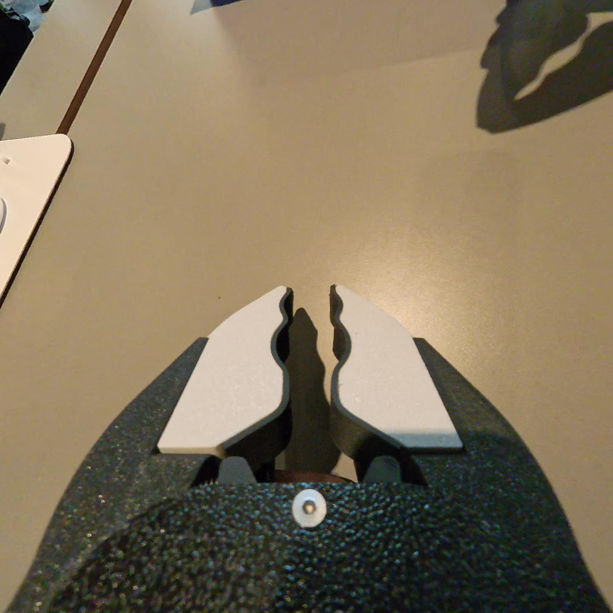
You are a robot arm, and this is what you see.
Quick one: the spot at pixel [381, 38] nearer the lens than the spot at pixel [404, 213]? No.
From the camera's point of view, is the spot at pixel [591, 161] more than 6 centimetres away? Yes.
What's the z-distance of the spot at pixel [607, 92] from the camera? I'd estimate 14.4 centimetres.
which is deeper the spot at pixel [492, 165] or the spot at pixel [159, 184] The spot at pixel [159, 184], it's more distant.
